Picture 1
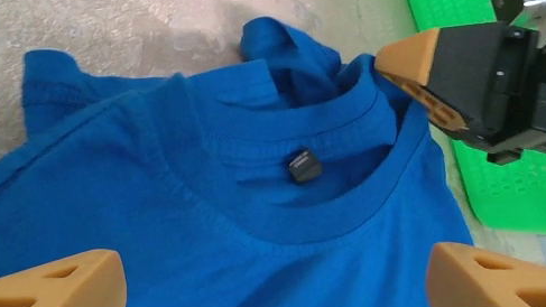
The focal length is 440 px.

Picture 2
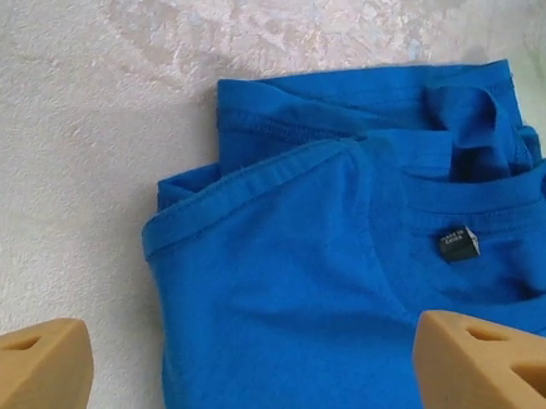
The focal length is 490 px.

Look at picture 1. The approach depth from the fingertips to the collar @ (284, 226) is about 7.9 cm.
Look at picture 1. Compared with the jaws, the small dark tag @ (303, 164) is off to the right.
